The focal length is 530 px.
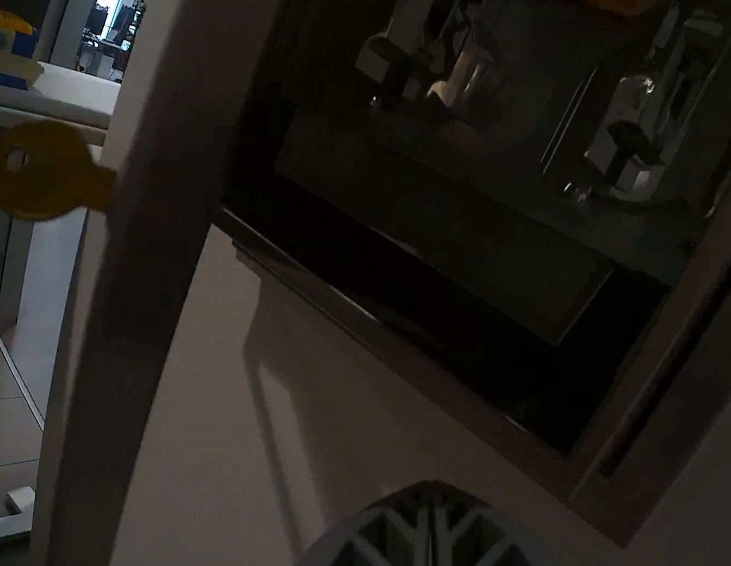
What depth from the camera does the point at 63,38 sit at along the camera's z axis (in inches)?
64.82

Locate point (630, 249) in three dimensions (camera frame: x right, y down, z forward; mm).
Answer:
(104, -15, 200)

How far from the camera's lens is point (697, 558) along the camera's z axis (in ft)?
0.67

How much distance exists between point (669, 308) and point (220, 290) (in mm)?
343

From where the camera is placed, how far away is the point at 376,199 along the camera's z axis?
0.29 meters

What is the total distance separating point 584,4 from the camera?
0.22 m

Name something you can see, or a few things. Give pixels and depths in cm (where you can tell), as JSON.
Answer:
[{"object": "dispenser", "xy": [496, 114], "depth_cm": 24.4}, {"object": "yellow key", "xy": [45, 171]}]

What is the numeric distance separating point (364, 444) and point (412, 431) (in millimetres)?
38

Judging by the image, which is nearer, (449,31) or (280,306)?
(449,31)

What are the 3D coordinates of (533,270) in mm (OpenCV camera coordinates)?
(73, -7, 228)

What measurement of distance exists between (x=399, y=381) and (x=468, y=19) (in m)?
0.20

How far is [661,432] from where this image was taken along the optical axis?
21.5 cm

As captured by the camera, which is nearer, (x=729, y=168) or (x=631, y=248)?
(x=729, y=168)

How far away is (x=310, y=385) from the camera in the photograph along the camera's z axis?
360 millimetres

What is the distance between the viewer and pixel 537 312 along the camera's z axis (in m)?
0.22

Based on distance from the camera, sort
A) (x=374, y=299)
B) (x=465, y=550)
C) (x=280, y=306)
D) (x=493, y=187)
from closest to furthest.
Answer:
1. (x=465, y=550)
2. (x=493, y=187)
3. (x=374, y=299)
4. (x=280, y=306)

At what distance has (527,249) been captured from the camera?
0.756 ft

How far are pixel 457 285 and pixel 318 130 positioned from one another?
0.13 meters
